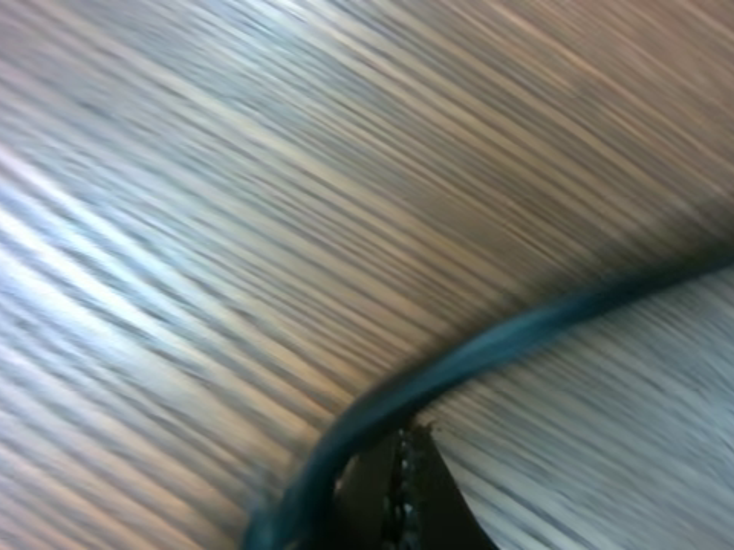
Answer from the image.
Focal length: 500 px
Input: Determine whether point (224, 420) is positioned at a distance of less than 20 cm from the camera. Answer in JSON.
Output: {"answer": true}
